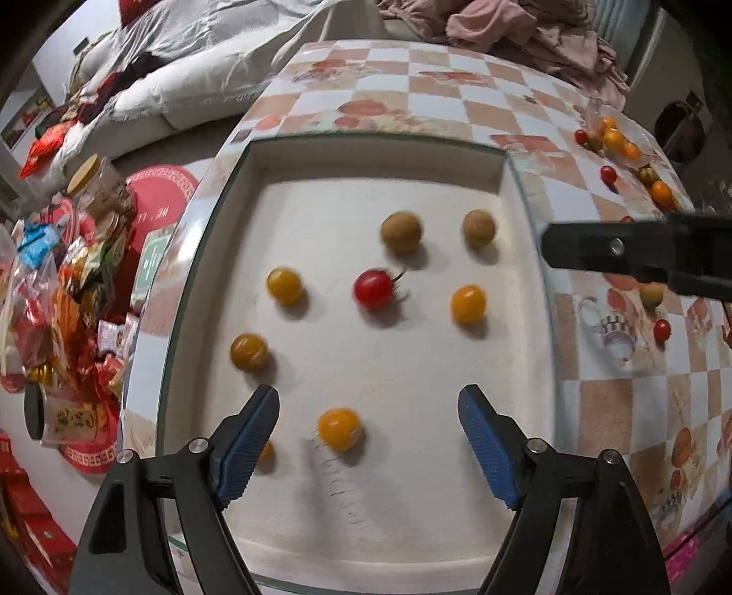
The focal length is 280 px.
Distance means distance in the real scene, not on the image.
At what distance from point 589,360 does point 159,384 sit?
30.7 centimetres

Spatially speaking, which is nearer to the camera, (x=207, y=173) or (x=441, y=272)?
(x=441, y=272)

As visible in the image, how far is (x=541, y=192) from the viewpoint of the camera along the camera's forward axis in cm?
20.5

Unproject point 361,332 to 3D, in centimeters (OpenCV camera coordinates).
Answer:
(-0.4, 1.1, 16.1)

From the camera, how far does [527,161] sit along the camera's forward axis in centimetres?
21.9

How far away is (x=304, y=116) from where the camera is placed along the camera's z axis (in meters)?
0.24

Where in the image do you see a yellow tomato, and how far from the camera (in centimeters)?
(340,428), 12.5 centimeters

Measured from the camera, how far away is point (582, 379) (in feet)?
0.50

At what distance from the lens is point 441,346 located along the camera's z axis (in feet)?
0.52

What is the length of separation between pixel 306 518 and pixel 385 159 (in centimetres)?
25.4

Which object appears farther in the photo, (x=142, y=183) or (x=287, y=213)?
(x=142, y=183)

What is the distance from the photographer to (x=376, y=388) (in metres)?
0.15

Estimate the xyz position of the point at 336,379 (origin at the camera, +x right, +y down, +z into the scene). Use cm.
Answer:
(-1.8, 3.7, 15.2)

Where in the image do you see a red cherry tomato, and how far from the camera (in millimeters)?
(374, 289), 150 millimeters

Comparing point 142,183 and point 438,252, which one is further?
point 142,183

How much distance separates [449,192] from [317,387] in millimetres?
169

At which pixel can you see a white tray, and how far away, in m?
(522, 220), 0.164 m

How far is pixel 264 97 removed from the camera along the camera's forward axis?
0.27 meters

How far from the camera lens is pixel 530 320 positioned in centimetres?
15.3

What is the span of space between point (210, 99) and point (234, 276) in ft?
3.79
